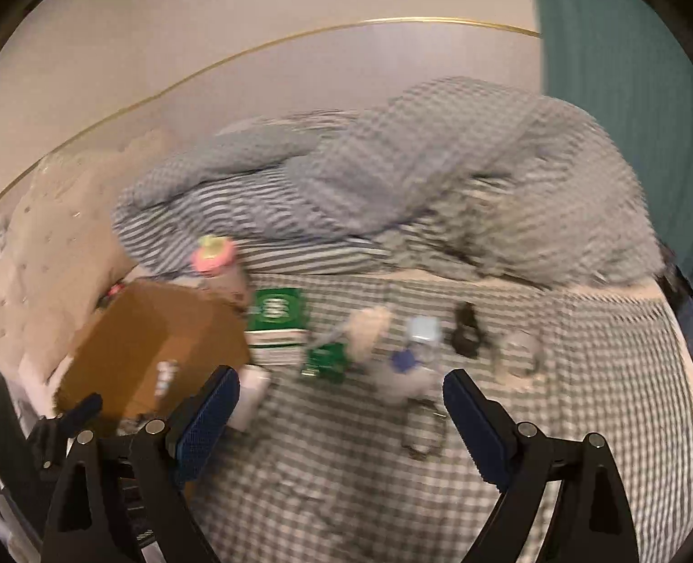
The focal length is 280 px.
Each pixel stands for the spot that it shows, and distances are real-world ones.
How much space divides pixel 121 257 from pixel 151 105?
3.979 feet

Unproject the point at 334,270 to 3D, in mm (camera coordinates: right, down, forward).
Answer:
(-22, -21, 537)

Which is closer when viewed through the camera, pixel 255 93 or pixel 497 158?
pixel 497 158

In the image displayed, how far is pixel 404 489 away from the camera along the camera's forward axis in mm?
250

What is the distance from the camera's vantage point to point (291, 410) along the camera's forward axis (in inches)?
13.73

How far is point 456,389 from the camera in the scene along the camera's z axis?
3.72 inches

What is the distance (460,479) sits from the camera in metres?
0.244

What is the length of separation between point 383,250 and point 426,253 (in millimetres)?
80

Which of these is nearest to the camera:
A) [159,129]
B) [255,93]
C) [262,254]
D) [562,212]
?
[562,212]

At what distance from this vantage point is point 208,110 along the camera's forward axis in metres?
1.171

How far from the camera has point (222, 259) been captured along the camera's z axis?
44.4 cm

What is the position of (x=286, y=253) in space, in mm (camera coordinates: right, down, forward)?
(-117, -55, 535)

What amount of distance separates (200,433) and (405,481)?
0.285 meters

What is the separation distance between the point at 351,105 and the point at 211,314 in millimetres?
1137

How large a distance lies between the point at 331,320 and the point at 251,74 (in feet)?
4.159

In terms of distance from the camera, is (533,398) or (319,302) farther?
(319,302)

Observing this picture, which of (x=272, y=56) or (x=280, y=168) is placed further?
(x=272, y=56)

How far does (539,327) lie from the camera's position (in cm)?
36.2

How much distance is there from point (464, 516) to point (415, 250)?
435 mm

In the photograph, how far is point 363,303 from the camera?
1.565 ft

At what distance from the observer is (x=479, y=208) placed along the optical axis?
38.4 cm

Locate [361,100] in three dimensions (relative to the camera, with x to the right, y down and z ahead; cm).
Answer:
(6.7, -79.7, 104.9)

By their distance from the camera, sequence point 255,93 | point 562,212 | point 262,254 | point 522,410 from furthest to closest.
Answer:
1. point 255,93
2. point 262,254
3. point 562,212
4. point 522,410
